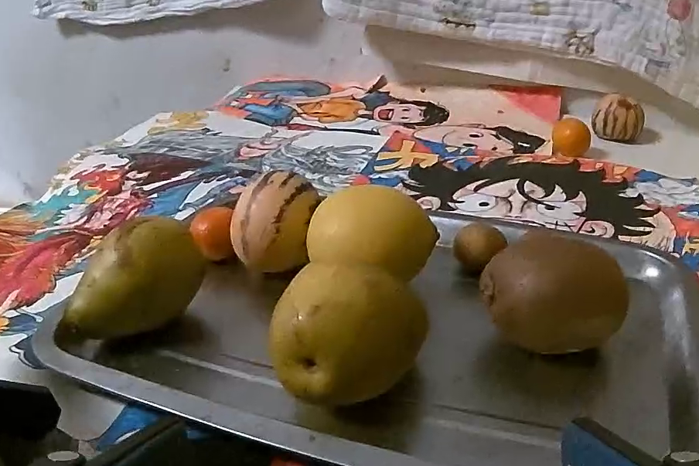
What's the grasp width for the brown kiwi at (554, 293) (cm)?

6.5 cm

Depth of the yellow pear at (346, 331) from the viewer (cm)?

19.0 cm

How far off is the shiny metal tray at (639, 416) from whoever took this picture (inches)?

8.2 in

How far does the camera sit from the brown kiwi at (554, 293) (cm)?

22.3 cm

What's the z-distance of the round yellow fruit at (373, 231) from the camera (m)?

0.268 m

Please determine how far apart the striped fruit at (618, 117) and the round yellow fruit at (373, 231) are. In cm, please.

34.1 cm

